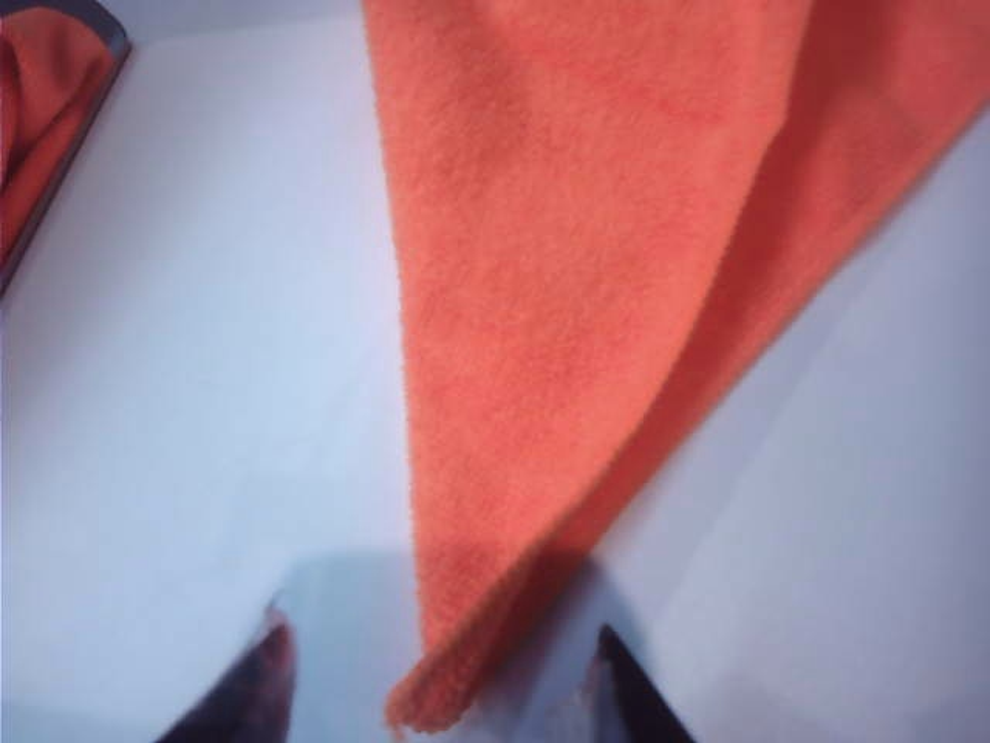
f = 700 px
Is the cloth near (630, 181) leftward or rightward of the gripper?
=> right
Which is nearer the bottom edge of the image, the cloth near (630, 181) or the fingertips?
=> the fingertips
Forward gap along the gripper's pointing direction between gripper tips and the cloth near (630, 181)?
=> 4.3 in
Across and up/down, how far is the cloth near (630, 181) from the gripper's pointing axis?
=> right: 1.5 in / up: 1.4 in
